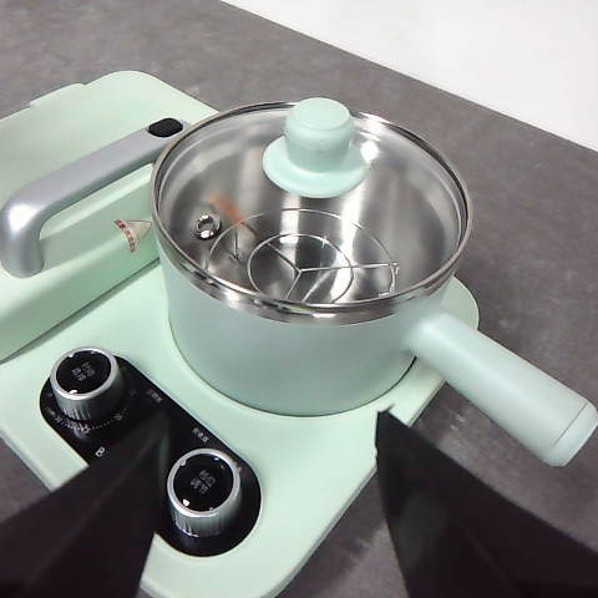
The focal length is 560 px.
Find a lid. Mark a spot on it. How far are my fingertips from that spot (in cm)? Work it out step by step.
Where the fingertips would meet: at (274, 432), depth ≈ 12.3 cm
Lid: at (303, 193), depth ≈ 25.3 cm
Ahead = object depth − fingertip depth = 25.3 − 12.3 = 13.0 cm
Right of the fingertips ≈ 1.4 cm
Down from the fingertips ≈ -7.6 cm
Distance = √(ahead² + right² + down²) = √(13.0² + 1.4² + (-7.6)²) = 15.1 cm
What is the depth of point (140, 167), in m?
0.328
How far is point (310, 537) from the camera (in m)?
0.258
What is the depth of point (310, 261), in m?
0.329
